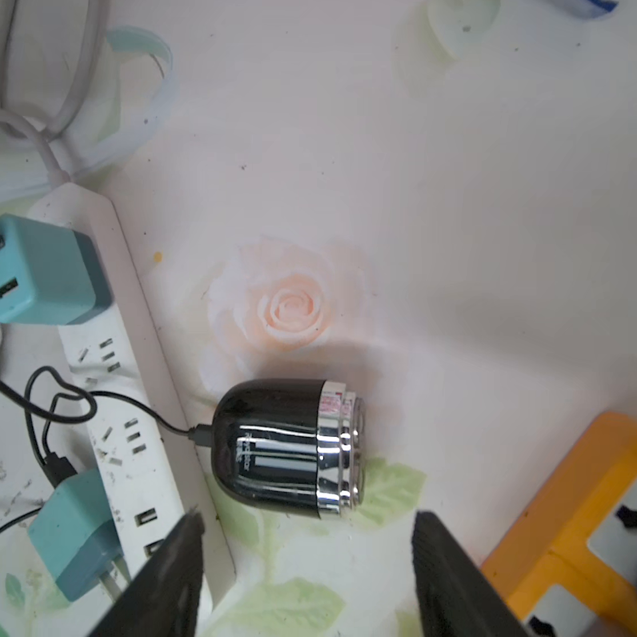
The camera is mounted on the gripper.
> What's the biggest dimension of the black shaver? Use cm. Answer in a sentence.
My estimate is 7.5cm.
